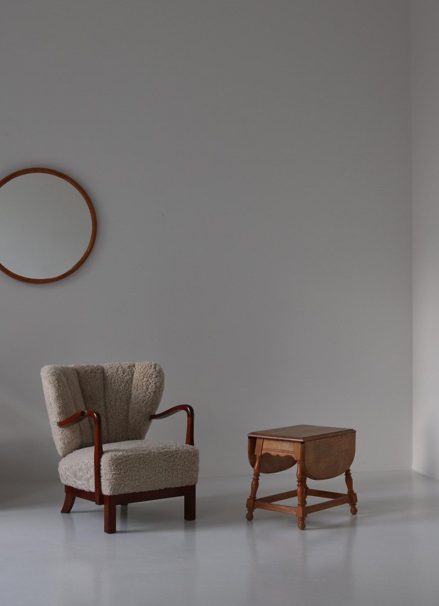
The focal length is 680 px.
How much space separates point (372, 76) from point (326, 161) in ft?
2.31

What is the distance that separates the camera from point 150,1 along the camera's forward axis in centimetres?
445

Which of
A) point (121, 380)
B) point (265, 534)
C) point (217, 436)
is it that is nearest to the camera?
point (265, 534)

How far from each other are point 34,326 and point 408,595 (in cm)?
278

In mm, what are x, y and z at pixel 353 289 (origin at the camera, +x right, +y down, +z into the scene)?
(918, -89, 4676)

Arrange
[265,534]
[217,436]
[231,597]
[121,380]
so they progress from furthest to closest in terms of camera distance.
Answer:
1. [217,436]
2. [121,380]
3. [265,534]
4. [231,597]

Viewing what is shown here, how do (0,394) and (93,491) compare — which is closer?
(93,491)

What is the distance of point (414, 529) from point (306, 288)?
1915 millimetres

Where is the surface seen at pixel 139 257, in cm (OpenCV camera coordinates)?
(-51, -29, 439)

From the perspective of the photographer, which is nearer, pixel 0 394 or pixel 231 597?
pixel 231 597

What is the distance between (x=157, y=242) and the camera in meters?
4.42

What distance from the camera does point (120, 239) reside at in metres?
4.37

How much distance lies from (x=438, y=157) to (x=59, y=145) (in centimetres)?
242

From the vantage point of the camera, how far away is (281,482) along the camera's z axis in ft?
13.8

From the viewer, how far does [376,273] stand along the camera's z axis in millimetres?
4711

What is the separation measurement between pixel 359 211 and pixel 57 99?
2.13 meters

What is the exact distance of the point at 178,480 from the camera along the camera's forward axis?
10.5ft

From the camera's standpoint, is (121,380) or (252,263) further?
(252,263)

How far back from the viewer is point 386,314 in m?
4.71

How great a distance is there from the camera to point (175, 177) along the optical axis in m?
4.45

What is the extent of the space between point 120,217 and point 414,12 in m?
2.50

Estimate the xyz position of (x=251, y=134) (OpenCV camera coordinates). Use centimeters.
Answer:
(22, -113, 457)

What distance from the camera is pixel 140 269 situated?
14.4ft
